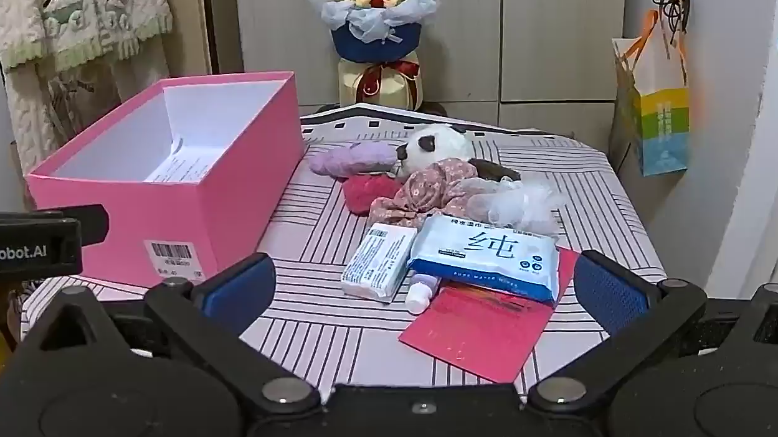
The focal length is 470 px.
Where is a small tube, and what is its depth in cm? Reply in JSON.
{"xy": [422, 291], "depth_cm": 35.2}
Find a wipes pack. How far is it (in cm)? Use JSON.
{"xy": [484, 256], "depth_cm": 36.6}
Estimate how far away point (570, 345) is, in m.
0.31
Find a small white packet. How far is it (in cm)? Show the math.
Location: (379, 261)
Edges: (355, 254), (406, 268)
Size in the image = sqrt((406 - 355)**2 + (268 - 254)**2) = 53 px
Real size ~ 4.5 cm
Distance from the camera = focal length * real size / size in the image = 470 * 4.5 / 53 = 39.9 cm
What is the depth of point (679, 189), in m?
0.88
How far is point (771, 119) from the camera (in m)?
0.58
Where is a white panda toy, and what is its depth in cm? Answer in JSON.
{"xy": [436, 146], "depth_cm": 48.8}
